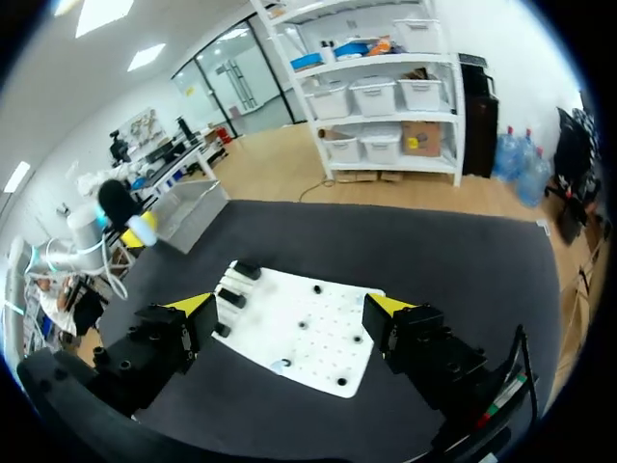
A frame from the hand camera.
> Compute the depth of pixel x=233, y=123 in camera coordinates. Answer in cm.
402.7
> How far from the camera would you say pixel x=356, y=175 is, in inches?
66.6
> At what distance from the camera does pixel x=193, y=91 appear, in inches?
138.2
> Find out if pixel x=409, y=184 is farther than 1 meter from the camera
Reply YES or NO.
YES
